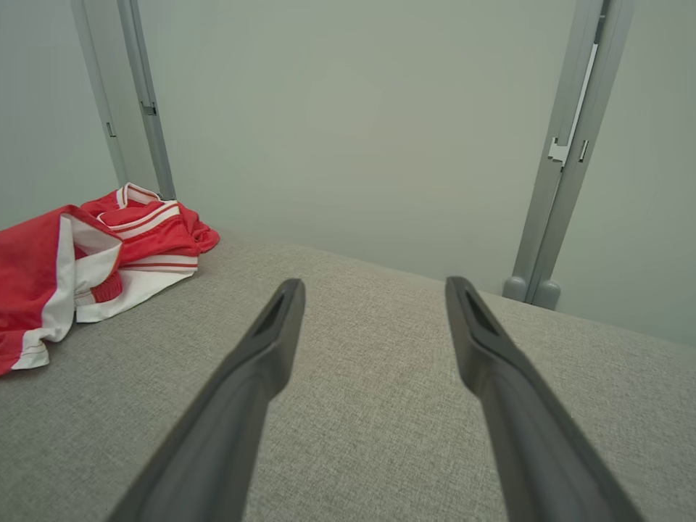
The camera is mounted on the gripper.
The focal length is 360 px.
* **depth margin the surface at (607, 96) over the surface at (11, 334):** 20.1 centimetres.
* **the surface at (217, 262) or the surface at (28, 291) farther away:** The surface at (217, 262).
* **less depth (the surface at (46, 95) vs the surface at (427, 386)):** The surface at (427, 386).
* **direct distance the surface at (28, 291)–the surface at (607, 96):** 71.4 centimetres.
* **the surface at (273, 262) depth estimate:** 44.2 centimetres.
* **distance from the surface at (11, 334) to the surface at (273, 262):** 24.4 centimetres.
* **3D distance between the surface at (46, 95) and the surface at (427, 386):** 89.1 centimetres.
